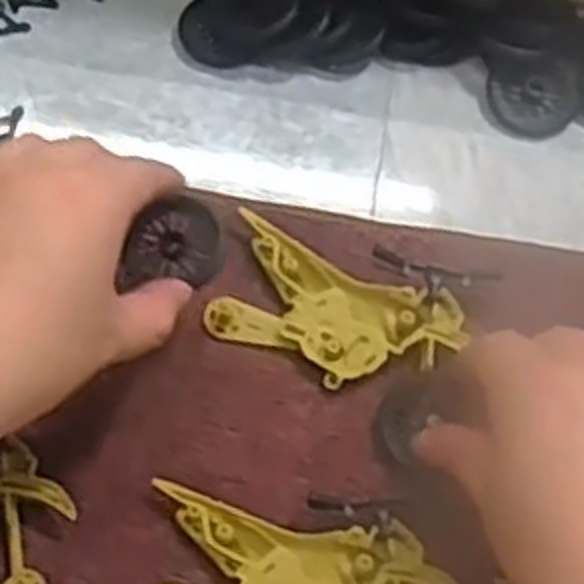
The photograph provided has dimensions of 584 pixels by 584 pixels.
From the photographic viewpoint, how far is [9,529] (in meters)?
0.40

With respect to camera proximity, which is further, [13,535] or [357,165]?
[357,165]

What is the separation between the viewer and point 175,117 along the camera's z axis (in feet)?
1.64

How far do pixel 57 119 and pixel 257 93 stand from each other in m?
0.09

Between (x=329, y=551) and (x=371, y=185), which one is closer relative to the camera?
(x=329, y=551)

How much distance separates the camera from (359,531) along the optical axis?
1.343ft

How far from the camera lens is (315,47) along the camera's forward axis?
1.659 feet

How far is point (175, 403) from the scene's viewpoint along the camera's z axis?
0.44 m

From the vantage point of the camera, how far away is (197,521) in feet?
1.34

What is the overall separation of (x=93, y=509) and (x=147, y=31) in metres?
0.22

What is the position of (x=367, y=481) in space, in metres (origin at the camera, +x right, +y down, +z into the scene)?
(0.026, 0.066, 0.427)

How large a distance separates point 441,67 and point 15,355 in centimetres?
26.9

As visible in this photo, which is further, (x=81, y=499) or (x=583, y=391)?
(x=81, y=499)

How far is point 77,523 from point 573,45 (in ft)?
0.94

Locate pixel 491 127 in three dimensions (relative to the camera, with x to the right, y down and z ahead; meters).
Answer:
(0.084, -0.070, 0.511)

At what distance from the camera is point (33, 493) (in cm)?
40.3

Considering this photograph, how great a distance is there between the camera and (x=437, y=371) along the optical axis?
441 mm

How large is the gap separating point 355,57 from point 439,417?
0.17 meters

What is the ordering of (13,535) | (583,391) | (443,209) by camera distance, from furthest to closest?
(443,209) → (13,535) → (583,391)

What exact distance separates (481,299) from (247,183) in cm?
10.4

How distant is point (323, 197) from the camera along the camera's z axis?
0.48m

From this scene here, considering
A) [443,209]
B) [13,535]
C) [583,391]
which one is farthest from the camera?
[443,209]

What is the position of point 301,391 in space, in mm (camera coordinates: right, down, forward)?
(3, 36, 441)
